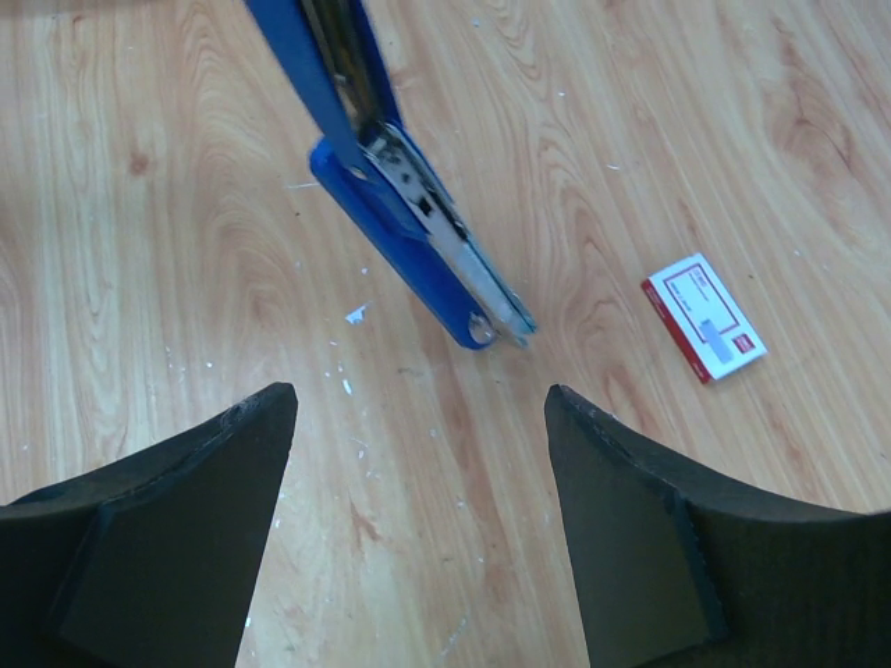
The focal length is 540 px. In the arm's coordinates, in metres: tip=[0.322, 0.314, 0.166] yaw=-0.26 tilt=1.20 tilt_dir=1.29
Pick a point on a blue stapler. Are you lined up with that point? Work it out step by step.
Blue stapler: at (366, 160)
Spot straight below the gripper: (410, 457)
Offset right in the image: about -0.019 m
Offset up in the image: about 0.082 m
Image right, in the arm's axes = (cos(yaw), sin(yaw)) = (cos(-0.26), sin(-0.26)) = (0.966, -0.257)
Image up, in the arm's axes = (-sin(yaw), cos(yaw)) = (0.257, 0.966)
Move = offset right * image right + offset up * image up = -0.019 * (0.966, -0.257) + 0.082 * (0.257, 0.966) = (0.003, 0.084) m
New position = tip + move = (0.322, 0.314) + (0.003, 0.084) = (0.325, 0.398) m
Distance to move = sqrt(0.003^2 + 0.084^2) = 0.084 m
Lined up (within 0.02 m)? 0.084 >= 0.02, so no
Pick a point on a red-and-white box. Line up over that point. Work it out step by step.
Red-and-white box: at (716, 337)
Spot straight below the gripper: (410, 457)
Offset right in the image: about 0.172 m
Offset up in the image: about 0.065 m
Image right, in the arm's axes = (cos(yaw), sin(yaw)) = (cos(-0.26), sin(-0.26)) = (0.966, -0.257)
Image up, in the arm's axes = (-sin(yaw), cos(yaw)) = (0.257, 0.966)
Move = offset right * image right + offset up * image up = 0.172 * (0.966, -0.257) + 0.065 * (0.257, 0.966) = (0.183, 0.019) m
New position = tip + move = (0.322, 0.314) + (0.183, 0.019) = (0.505, 0.333) m
Distance to move = sqrt(0.183^2 + 0.019^2) = 0.184 m
Lined up to begin with (within 0.02 m)? 0.184 >= 0.02, so no
